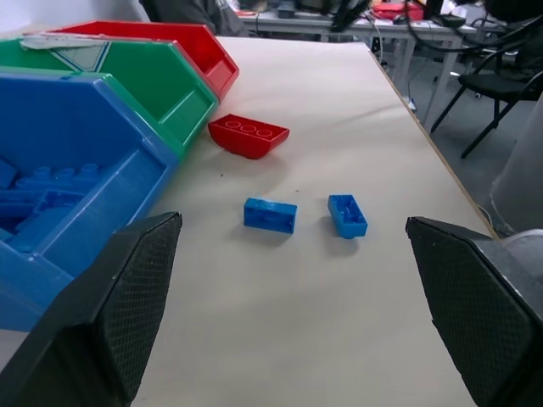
[INFO] less depth (the point at 350,114 vs the point at 293,266): the point at 293,266
[INFO] closer one (the point at 329,241, the point at 58,64): the point at 329,241
[INFO] depth reading for the point at 344,255: 193 millimetres
[INFO] the point at 13,176 observed depth: 217 millimetres
[INFO] real distance the point at 293,266 to the point at 13,176: 191 millimetres
[INFO] Euclidean the point at 6,267–the point at 58,64: 248 millimetres
